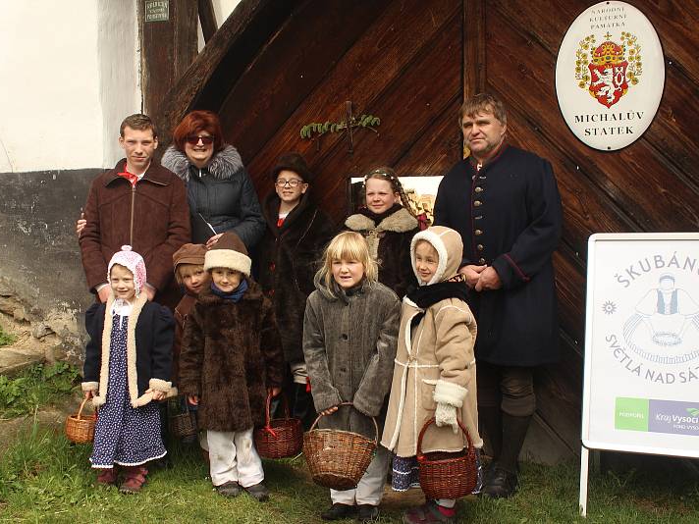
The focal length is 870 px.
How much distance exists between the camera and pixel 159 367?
14.1 feet

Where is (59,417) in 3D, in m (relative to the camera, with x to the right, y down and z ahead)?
(-1.71, 0.92, 5.11)

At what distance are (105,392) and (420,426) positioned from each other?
5.23 feet

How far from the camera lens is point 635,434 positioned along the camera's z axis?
3904 millimetres

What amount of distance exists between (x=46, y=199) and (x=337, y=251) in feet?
8.43

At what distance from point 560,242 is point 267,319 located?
1.64 meters

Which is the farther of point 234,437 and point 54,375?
point 54,375

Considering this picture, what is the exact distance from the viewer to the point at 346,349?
3996 millimetres

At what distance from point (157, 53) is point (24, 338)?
6.84ft

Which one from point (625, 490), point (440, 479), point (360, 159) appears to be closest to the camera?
point (440, 479)

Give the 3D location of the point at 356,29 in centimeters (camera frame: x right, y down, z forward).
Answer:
(4, -140, 522)

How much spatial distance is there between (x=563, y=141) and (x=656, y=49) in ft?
2.13

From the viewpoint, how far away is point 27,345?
5.72 metres

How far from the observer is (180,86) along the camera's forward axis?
5130mm

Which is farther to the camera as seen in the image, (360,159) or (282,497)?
(360,159)

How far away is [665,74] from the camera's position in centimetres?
438

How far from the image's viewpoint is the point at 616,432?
394 cm

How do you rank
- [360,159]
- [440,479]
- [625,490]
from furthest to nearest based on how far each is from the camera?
[360,159]
[625,490]
[440,479]

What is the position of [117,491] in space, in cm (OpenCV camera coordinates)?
(-115, 113, 429)

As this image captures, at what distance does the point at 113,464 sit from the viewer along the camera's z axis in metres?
4.27

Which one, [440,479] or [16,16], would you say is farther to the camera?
[16,16]

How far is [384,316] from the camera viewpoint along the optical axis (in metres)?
3.99

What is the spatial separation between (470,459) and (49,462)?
227 cm
